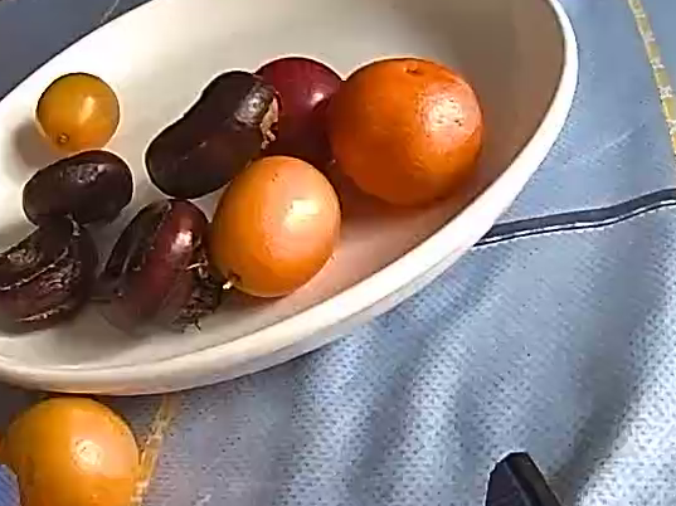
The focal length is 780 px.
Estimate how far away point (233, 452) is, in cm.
20.6
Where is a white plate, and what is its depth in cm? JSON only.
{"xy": [345, 6], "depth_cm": 34.1}
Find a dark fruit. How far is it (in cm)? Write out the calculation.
Position in the image: (198, 154)
Opposite edges: (162, 191), (269, 84)
Apparent size = sqrt((269 - 162)^2 + (191 - 84)^2) = 151 px
True size ≈ 4.5 cm
Depth = focal length * true size / apparent size = 780 * 4.5 / 151 = 23.2 cm
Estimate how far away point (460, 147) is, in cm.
21.6
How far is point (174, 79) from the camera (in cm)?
36.0
